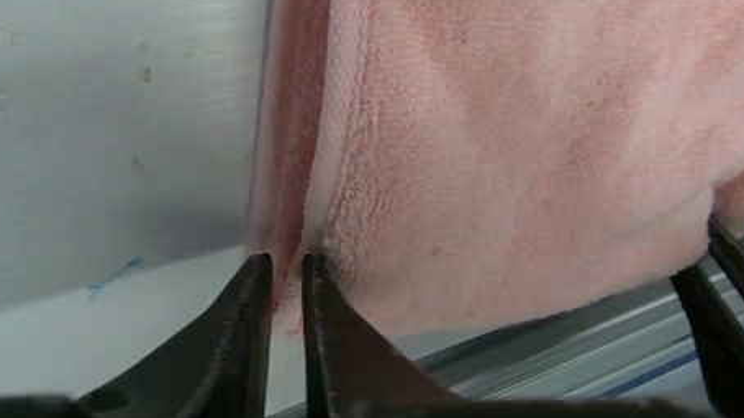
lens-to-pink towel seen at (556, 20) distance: 13.2 cm
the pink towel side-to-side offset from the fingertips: 5.6 cm right
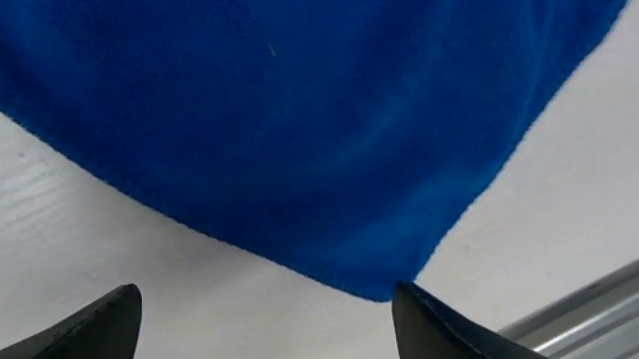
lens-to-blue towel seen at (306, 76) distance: 16.0 cm
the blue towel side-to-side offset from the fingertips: 1.2 cm right
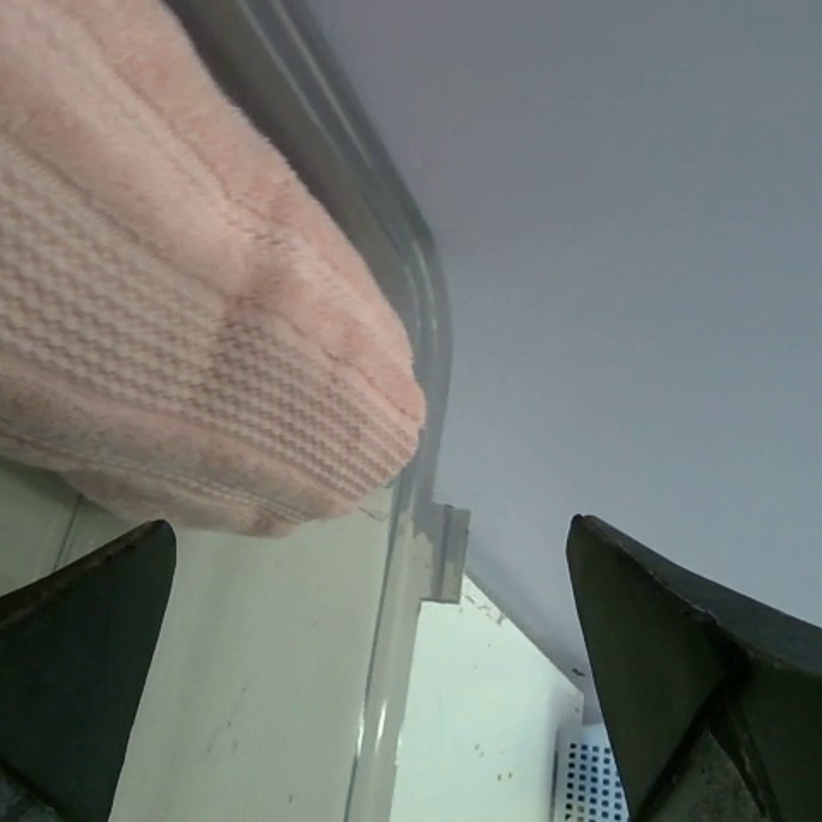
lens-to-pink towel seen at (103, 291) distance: 11.5 cm
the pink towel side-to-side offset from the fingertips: 4.5 cm left
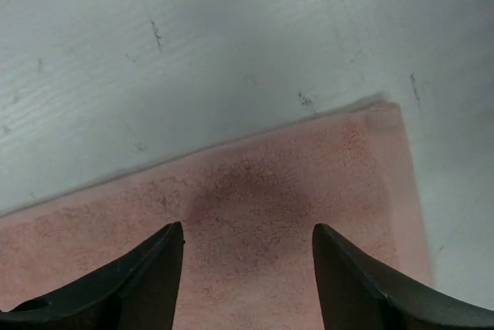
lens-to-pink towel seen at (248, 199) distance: 16.6 cm
